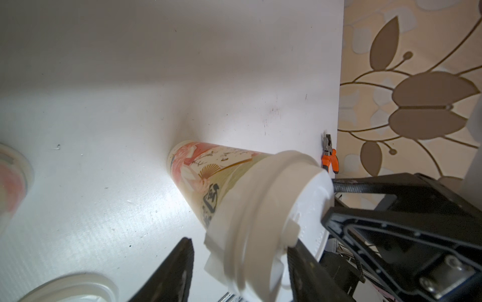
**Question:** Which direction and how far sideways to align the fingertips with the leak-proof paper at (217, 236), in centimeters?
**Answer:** 1.3 to the left

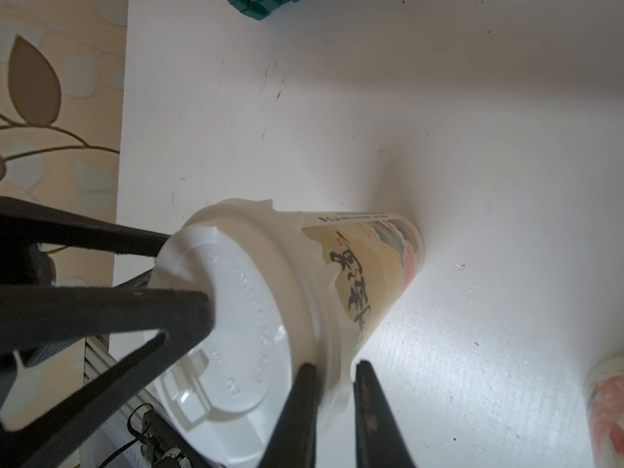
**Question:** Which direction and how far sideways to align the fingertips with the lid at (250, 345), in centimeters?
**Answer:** 2.9 to the left

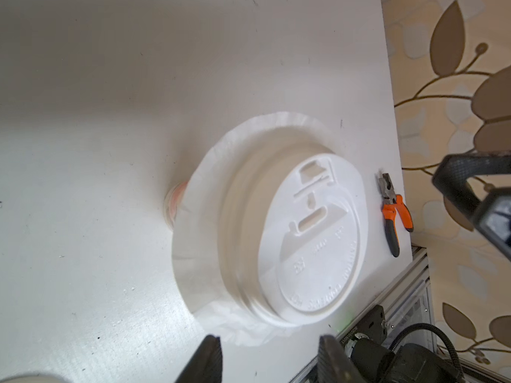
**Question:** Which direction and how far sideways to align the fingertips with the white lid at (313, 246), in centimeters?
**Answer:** 2.2 to the right

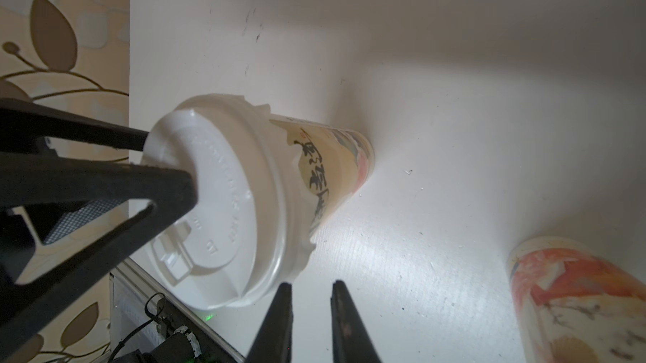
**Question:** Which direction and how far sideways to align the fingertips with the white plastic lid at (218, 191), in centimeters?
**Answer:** 3.9 to the left

